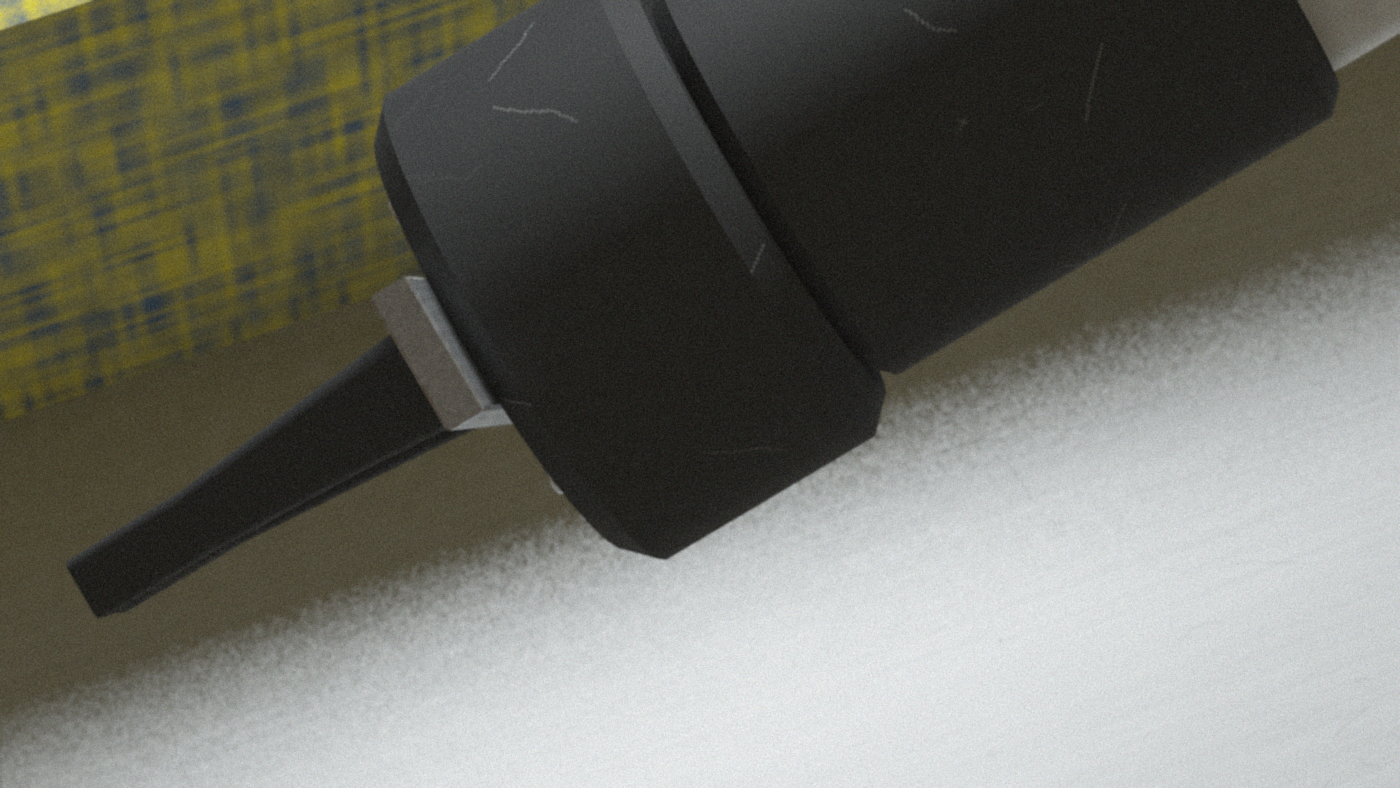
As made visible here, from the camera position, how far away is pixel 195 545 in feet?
2.014

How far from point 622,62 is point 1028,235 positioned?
0.059 m

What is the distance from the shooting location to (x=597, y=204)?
58.0 centimetres

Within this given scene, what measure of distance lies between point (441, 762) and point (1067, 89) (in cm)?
42.2

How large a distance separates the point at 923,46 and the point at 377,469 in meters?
0.106

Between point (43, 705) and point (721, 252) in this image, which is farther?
point (43, 705)

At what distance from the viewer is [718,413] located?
1.928 ft

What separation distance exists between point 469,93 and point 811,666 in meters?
0.405

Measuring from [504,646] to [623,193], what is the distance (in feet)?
1.359

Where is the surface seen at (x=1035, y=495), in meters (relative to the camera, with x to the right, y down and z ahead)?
(0.076, 0.023, 1.004)

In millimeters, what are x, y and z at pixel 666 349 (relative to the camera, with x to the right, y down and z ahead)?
(-4, -6, 582)

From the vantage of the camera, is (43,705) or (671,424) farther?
(43,705)

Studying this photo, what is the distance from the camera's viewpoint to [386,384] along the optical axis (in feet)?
1.969

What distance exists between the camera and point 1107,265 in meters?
1.033

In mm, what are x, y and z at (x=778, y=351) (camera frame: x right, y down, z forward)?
(10, -6, 584)

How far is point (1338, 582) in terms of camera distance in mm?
996

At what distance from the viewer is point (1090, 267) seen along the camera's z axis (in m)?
1.032

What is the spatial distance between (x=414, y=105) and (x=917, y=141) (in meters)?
0.070

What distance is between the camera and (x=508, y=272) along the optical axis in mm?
581

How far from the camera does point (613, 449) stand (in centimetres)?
58.7

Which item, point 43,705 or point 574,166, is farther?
point 43,705
